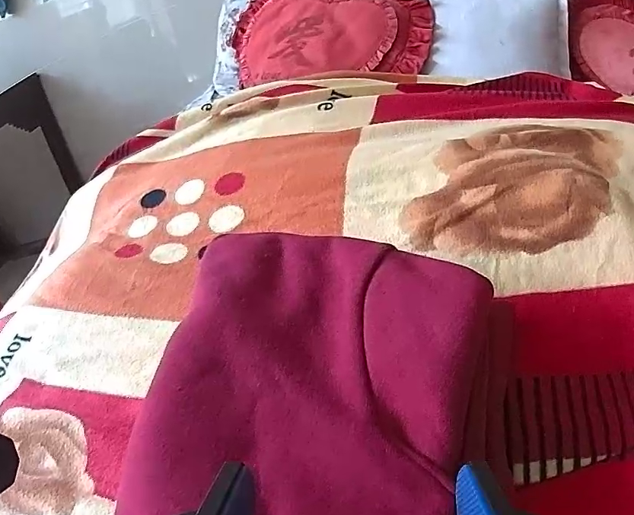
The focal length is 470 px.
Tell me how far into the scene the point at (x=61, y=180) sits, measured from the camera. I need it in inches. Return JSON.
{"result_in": 73.2}
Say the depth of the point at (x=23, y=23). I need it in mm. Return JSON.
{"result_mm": 1438}
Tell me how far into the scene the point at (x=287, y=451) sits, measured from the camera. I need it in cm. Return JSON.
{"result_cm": 19.3}
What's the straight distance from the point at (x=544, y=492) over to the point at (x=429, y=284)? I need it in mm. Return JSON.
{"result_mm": 123}
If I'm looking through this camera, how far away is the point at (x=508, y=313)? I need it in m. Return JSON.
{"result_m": 0.247}
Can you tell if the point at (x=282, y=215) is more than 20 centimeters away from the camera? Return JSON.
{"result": true}
